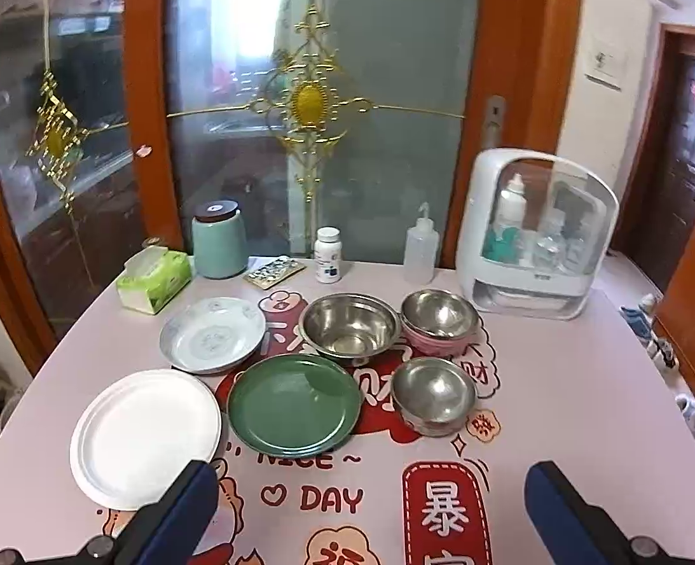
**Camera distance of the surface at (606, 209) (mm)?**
around 563mm

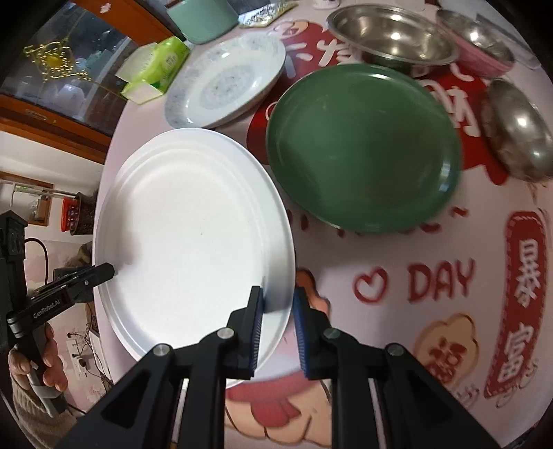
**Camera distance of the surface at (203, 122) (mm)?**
around 217mm

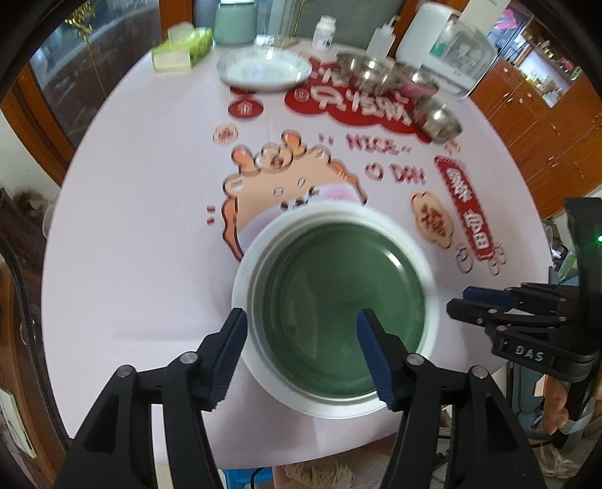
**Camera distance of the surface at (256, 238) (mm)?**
around 221mm

